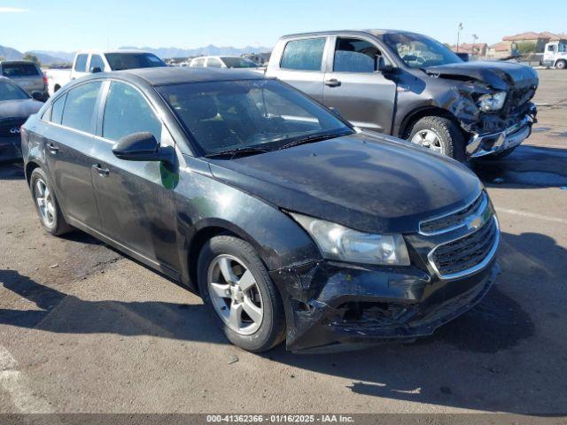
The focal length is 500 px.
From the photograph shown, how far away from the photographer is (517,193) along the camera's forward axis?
621 centimetres

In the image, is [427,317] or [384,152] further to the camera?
[384,152]

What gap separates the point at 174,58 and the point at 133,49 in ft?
115

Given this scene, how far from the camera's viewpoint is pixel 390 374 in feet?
9.60

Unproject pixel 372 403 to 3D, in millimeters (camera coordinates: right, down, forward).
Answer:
(480, 1029, 2707)

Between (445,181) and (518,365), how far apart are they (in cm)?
117

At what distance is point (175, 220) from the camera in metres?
3.35

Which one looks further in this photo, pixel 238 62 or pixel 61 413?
pixel 238 62

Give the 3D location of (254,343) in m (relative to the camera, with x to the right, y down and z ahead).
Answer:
(-0.18, 0.80, 3.06)

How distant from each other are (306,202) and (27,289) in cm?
273

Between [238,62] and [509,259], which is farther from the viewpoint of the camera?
[238,62]

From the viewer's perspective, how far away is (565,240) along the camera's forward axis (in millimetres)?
4676

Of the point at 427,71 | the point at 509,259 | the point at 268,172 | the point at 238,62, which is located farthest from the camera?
the point at 238,62

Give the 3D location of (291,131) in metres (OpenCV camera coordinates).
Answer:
(0.07, -0.63, 3.89)

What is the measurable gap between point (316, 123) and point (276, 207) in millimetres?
1514

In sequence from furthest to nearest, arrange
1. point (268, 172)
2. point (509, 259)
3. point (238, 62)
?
point (238, 62) → point (509, 259) → point (268, 172)

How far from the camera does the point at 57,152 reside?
4.58 metres

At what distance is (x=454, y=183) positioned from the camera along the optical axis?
313cm

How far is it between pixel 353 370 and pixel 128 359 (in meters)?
1.41

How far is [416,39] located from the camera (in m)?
7.56

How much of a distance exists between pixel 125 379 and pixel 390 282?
1671mm

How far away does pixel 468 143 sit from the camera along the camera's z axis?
252 inches

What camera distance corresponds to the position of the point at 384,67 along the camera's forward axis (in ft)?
22.4
